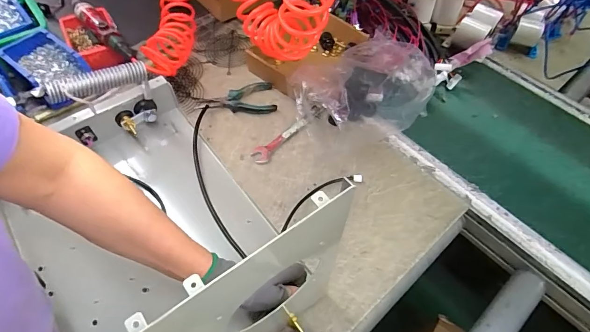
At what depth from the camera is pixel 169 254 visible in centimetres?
40.6

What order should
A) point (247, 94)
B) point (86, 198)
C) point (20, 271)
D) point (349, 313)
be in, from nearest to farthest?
1. point (20, 271)
2. point (86, 198)
3. point (349, 313)
4. point (247, 94)

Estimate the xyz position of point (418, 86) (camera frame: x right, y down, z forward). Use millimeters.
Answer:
(250, -161, 754)

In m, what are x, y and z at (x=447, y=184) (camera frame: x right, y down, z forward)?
(0.268, 0.032, 0.653)

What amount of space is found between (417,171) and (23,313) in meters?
0.583

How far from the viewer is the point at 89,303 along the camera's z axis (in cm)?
50.6

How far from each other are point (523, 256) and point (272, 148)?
45.3 cm

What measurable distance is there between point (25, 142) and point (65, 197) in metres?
0.063

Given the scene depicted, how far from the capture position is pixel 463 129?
727 millimetres

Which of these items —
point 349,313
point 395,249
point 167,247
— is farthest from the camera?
point 395,249

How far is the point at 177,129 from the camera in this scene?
0.686 metres

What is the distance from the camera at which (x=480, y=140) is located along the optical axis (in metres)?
0.712

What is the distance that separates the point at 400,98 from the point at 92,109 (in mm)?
576

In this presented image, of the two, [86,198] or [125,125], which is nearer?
[86,198]

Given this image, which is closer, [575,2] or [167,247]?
[167,247]

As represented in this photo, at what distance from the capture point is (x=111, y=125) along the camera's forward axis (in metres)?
0.652

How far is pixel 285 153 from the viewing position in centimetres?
68.3

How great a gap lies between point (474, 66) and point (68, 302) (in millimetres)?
876

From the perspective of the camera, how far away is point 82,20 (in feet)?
2.544

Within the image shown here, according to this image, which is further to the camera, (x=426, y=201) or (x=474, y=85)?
(x=474, y=85)

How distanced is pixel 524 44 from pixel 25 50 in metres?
1.056

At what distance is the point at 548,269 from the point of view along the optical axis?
22.55 inches

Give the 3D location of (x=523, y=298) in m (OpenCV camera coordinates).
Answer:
(0.343, 0.198, 0.555)
